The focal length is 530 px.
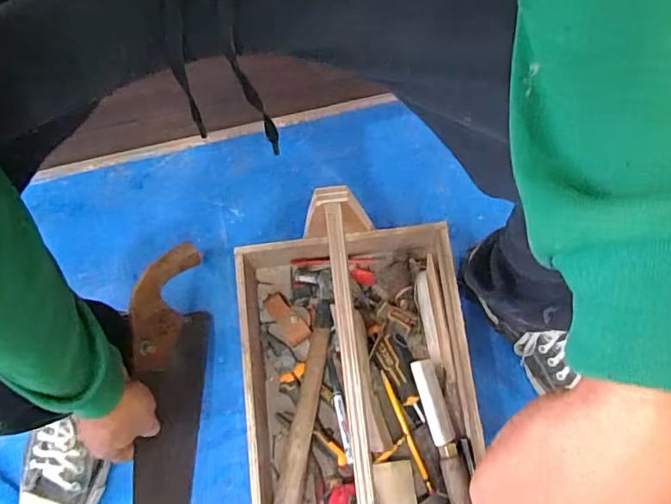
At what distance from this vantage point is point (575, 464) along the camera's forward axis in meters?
0.172

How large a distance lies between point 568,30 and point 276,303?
0.545 metres

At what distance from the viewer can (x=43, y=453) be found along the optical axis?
0.650 metres

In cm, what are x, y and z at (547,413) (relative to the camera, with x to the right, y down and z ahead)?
(7.7, 5.8, 18.7)

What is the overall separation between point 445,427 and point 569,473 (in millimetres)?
480

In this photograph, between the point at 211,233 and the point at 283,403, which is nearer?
the point at 283,403

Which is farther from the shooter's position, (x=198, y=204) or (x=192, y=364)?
(x=198, y=204)

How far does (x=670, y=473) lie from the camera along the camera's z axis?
16.2 centimetres

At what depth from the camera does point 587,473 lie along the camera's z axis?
0.170 metres

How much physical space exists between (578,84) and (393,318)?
1.614ft

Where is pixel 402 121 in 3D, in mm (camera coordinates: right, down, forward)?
(99, -194, 791)

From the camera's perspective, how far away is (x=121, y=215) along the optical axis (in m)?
0.779

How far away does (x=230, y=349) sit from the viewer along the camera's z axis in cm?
71.9

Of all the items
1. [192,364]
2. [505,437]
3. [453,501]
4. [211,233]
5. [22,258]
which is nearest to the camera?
[505,437]

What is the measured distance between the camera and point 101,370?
0.460 m

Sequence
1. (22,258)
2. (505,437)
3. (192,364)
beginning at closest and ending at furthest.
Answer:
(505,437) → (22,258) → (192,364)

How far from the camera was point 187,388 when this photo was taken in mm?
658

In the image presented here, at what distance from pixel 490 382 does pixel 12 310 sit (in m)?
0.547

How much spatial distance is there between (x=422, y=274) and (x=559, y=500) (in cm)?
52.3

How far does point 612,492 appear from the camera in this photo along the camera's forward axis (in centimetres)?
16.9

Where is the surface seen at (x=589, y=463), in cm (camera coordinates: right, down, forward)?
(8.4, 7.0, 17.0)

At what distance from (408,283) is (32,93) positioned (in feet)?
1.584

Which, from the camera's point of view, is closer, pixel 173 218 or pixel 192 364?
pixel 192 364
